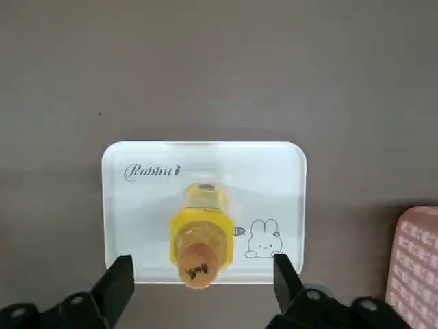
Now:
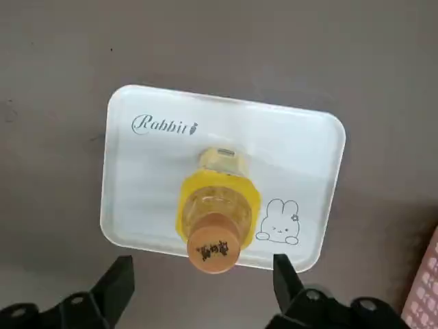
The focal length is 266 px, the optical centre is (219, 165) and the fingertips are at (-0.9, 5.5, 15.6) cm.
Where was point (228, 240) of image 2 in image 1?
[208, 262]
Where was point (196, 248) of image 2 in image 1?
[185, 270]
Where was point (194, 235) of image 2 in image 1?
[182, 260]
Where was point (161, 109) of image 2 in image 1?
[147, 158]
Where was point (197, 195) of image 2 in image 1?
[183, 230]
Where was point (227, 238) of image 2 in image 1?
[207, 261]
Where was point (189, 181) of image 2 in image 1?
[176, 219]
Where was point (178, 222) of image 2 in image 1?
[171, 251]
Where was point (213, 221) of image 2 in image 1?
[196, 249]
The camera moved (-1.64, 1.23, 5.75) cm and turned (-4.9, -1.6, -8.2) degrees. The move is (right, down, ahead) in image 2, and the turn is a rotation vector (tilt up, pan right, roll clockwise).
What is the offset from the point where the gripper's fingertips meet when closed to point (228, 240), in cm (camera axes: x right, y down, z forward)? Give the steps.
Same point in image 1: (208, 262)
Lens distortion: small
Without the rotation = (208, 262) rotated by (4.9, 1.6, 8.2) degrees = (204, 235)
Shift in x = 204 - 228 = -24 px
Pixels from centre = 204 - 219 = -15 px
Depth = (focal length * move right - pixels from centre * move ahead) / shift = (266 * (-1.64) - (-15) * 5.75) / (-24) = (-436.24 - (-86.25)) / (-24) = -349.99 / (-24) = 14.6 cm
Right of the camera = (x - centre x) * depth / focal length = (228 - 219) * 14.6 / 266 = 0.5 cm
Down from the camera = (y - centre y) * depth / focal length = (240 - 165) * 14.6 / 266 = 4.1 cm
From the fingertips = (right, down, depth) - fingertips = (0.5, 4.1, 14.6) - (-0.9, 5.5, 15.6) = (1.4, -1.4, -1.0) cm
Would the fingertips close on that exact spot? maybe
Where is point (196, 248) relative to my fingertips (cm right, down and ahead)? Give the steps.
Same point in image 1: (185, 270)
Lens distortion: small
Without the rotation = (185, 270) rotated by (4.9, 1.6, 8.2) degrees = (181, 239)
Shift in x = 181 - 196 = -15 px
Pixels from centre = 181 - 219 = -38 px
Depth = (focal length * move right - pixels from centre * move ahead) / shift = (266 * (-1.64) - (-38) * 5.75) / (-15) = (-436.24 - (-218.5)) / (-15) = -217.74 / (-15) = 14.5 cm
Right of the camera = (x - centre x) * depth / focal length = (196 - 219) * 14.5 / 266 = -1.3 cm
Down from the camera = (y - centre y) * depth / focal length = (248 - 165) * 14.5 / 266 = 4.5 cm
From the fingertips = (right, down, depth) - fingertips = (-1.3, 4.5, 14.5) - (-0.9, 5.5, 15.6) = (-0.4, -1.0, -1.1) cm
Would the fingertips close on that exact spot? maybe
